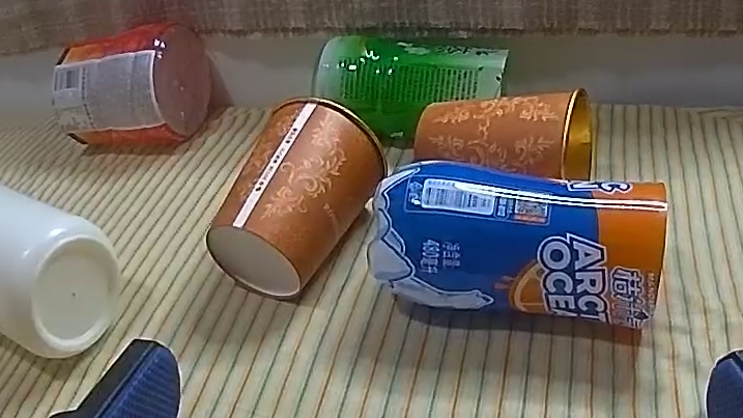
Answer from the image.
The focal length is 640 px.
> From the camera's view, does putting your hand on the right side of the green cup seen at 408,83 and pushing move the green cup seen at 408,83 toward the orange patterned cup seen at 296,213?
yes
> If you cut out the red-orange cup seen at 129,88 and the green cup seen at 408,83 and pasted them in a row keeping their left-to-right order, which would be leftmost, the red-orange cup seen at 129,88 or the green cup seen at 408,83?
the red-orange cup
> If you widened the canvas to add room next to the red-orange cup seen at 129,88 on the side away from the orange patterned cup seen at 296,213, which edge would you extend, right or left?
left
